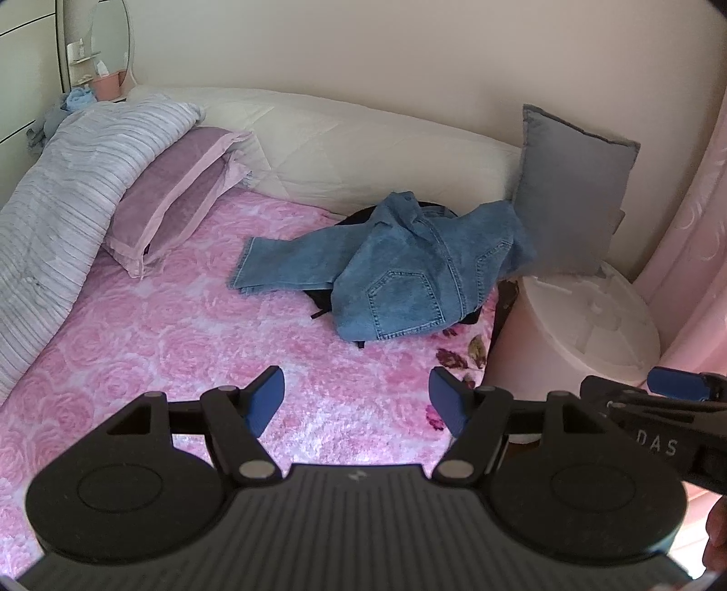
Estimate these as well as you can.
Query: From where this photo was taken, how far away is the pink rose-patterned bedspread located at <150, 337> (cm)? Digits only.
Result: 58.5
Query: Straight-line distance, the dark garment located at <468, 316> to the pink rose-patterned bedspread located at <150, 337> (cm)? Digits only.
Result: 65.6
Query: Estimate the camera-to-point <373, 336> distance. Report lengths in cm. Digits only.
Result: 62.2
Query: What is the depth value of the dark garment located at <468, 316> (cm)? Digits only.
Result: 67.6
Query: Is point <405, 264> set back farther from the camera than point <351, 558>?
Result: Yes
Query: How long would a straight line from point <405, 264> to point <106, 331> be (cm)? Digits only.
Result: 64.7
